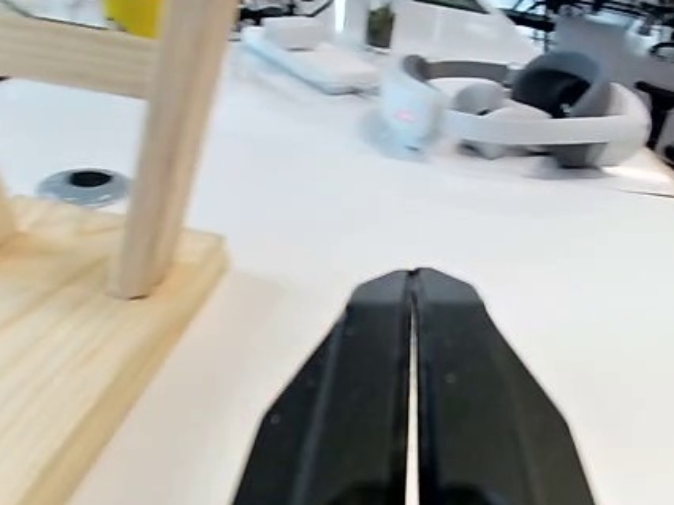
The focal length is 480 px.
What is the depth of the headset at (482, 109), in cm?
52.4
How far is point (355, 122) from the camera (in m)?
0.56
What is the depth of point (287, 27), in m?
0.65
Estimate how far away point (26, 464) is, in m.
0.17
